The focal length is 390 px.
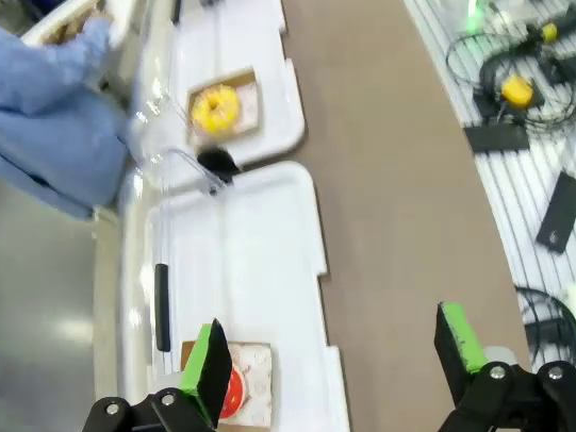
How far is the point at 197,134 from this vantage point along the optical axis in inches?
26.43

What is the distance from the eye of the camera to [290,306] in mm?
534

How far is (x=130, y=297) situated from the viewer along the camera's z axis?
1.359 feet

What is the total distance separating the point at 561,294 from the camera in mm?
522

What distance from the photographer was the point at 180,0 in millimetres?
560

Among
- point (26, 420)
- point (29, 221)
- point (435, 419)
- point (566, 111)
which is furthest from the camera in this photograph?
point (29, 221)

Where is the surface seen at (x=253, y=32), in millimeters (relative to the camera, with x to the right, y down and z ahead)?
(-73, -384, 745)

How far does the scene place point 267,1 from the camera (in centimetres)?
76.6

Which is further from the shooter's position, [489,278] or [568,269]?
[568,269]

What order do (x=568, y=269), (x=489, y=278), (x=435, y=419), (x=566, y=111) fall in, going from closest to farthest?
(x=435, y=419) < (x=489, y=278) < (x=568, y=269) < (x=566, y=111)

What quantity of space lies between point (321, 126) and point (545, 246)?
1.447 ft

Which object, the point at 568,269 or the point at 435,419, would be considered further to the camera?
the point at 568,269

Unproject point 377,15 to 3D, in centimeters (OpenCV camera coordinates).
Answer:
(17.2, -38.7, 66.2)

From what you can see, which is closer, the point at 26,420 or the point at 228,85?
the point at 228,85

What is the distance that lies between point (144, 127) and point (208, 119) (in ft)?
0.560

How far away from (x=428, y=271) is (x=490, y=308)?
0.325 ft

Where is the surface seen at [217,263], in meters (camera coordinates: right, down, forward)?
(-0.110, 0.074, 0.596)

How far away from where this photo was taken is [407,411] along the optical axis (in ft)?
1.433

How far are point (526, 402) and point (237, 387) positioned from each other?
476 millimetres

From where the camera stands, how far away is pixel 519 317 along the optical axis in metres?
0.430

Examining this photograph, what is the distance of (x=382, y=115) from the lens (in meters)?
0.592

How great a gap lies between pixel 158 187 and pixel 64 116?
0.419 m

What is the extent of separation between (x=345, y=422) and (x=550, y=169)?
57.1 cm
